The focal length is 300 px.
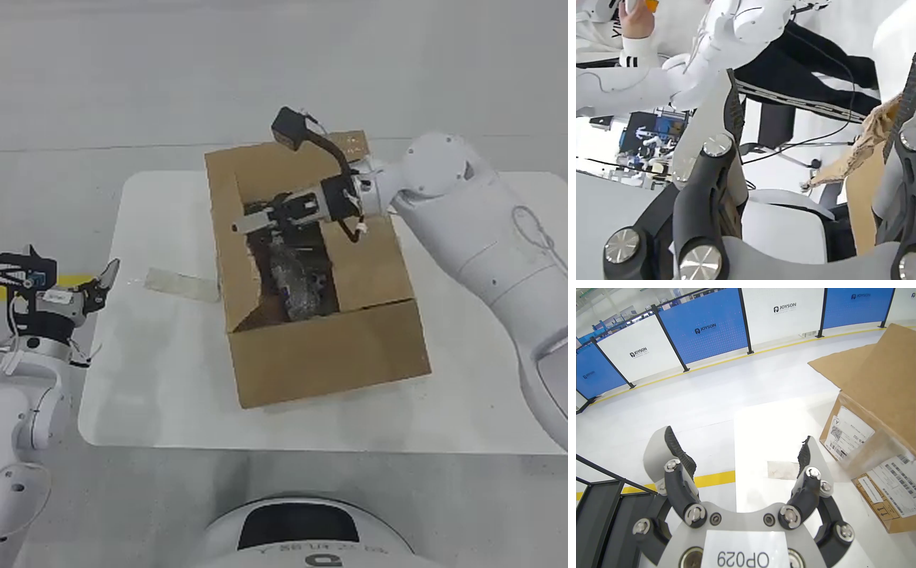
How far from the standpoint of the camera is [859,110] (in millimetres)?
1122

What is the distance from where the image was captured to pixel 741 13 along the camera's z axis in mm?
421

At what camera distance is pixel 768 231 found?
546mm

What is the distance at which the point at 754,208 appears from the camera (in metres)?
0.57

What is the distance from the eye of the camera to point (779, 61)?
987 millimetres

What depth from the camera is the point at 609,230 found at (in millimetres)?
487

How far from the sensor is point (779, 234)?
0.55 m
